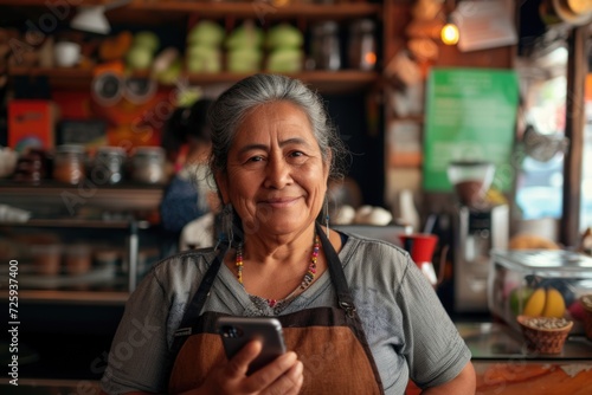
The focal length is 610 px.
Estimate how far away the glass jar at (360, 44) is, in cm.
386.9
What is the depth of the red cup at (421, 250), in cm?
218.6
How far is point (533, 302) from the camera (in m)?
2.078
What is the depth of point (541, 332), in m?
1.895
